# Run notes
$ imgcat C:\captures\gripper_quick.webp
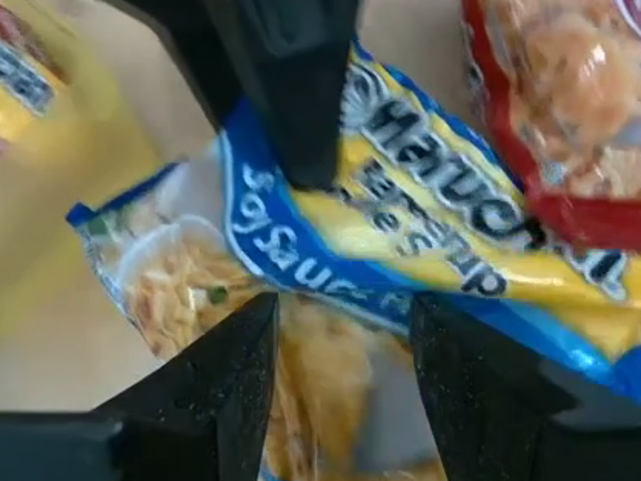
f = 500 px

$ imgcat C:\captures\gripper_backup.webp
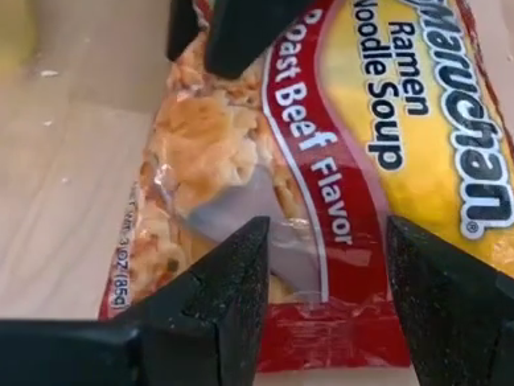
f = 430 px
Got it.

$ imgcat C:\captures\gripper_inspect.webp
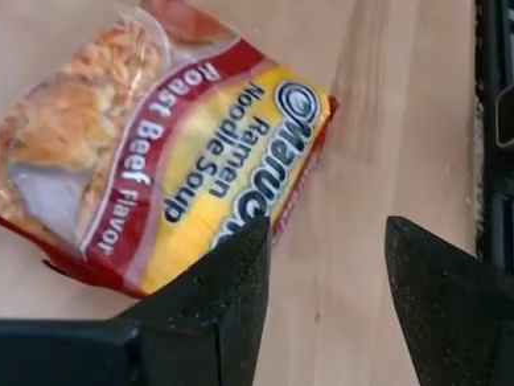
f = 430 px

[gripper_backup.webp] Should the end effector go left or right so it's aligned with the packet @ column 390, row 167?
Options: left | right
right
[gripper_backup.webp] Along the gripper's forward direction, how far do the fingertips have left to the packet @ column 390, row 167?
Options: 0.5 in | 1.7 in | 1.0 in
0.5 in
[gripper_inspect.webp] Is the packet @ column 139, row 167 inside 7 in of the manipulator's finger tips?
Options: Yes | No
Yes
